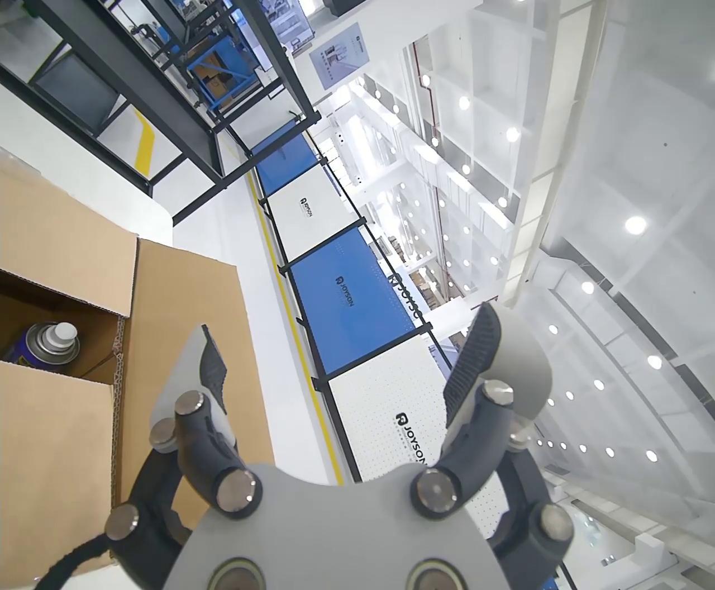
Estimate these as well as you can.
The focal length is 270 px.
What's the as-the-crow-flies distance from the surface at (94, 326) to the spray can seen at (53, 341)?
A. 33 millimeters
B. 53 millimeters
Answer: A. 33 millimeters
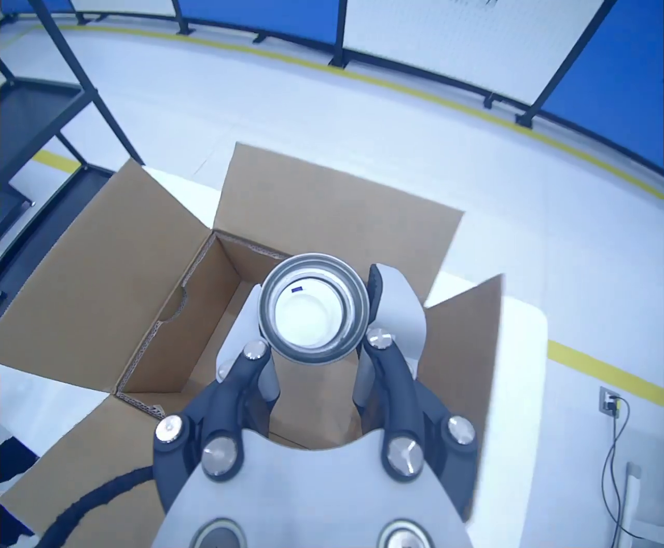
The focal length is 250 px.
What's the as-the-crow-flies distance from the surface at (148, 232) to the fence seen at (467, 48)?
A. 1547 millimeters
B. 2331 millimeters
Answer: B. 2331 millimeters
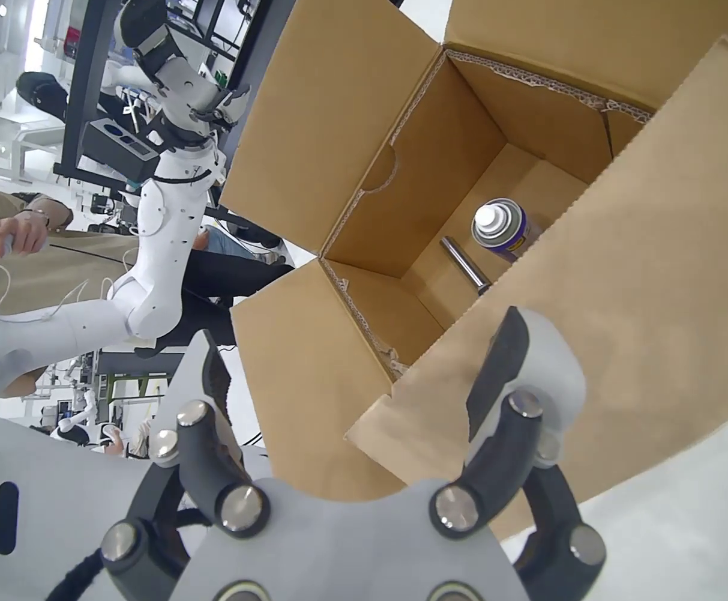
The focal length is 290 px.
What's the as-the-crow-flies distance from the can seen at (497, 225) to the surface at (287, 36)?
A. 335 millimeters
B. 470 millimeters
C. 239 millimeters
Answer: C. 239 millimeters
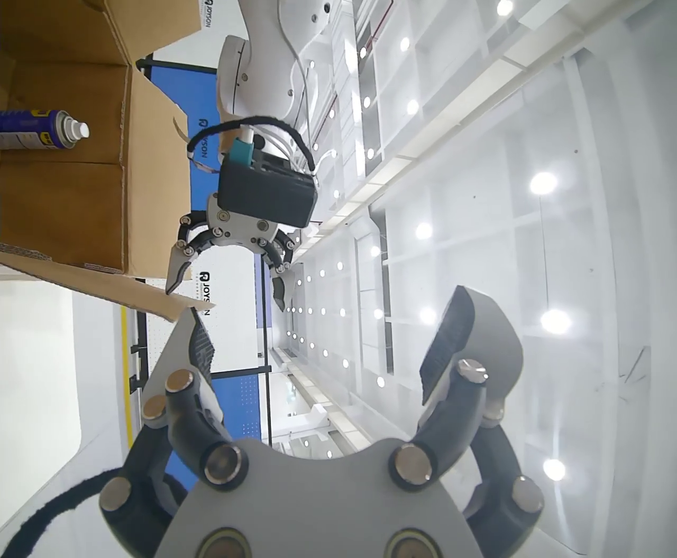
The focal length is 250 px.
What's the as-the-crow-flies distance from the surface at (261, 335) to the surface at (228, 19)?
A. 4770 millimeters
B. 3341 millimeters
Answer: B. 3341 millimeters
